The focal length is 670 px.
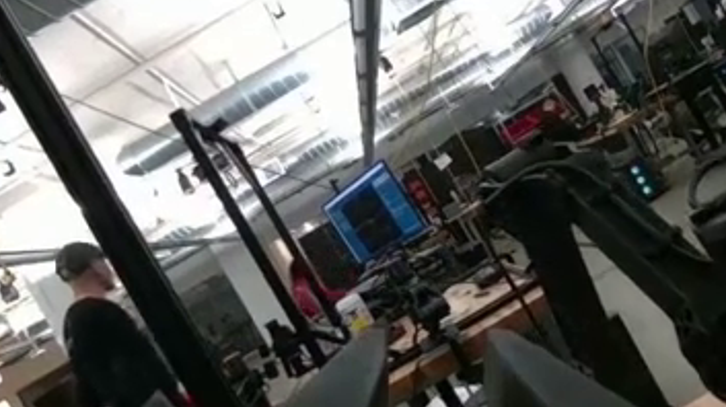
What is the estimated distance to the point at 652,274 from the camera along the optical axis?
1.557 ft

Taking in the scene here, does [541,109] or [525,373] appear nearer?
[525,373]

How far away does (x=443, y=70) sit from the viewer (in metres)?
5.897

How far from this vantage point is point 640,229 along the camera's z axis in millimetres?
494

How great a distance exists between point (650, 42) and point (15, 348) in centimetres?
599.4

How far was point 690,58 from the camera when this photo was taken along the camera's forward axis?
5.893 m

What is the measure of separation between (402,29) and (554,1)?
1.371m

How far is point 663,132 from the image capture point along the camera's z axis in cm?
592.0

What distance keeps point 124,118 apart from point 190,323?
15.978ft

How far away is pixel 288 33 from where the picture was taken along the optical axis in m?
5.377

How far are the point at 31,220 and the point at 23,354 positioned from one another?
1170mm

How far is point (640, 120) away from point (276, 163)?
323.1 centimetres

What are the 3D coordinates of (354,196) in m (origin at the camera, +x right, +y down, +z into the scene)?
(-0.042, -0.037, 3.641)

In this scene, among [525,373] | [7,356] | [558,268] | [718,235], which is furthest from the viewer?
[7,356]

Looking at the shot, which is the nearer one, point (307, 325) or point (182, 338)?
point (182, 338)

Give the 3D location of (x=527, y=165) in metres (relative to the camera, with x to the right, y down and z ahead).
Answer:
(0.150, -0.034, 0.606)

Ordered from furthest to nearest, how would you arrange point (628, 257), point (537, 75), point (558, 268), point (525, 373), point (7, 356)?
point (537, 75), point (7, 356), point (558, 268), point (628, 257), point (525, 373)

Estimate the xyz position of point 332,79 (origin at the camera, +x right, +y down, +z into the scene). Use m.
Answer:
(-0.250, -1.023, 5.594)

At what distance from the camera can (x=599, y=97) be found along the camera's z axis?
19.461ft

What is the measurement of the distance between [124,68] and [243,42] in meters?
0.928

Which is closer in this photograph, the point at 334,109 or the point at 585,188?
the point at 585,188

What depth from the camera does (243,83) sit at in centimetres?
555.7

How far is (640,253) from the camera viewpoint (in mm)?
485
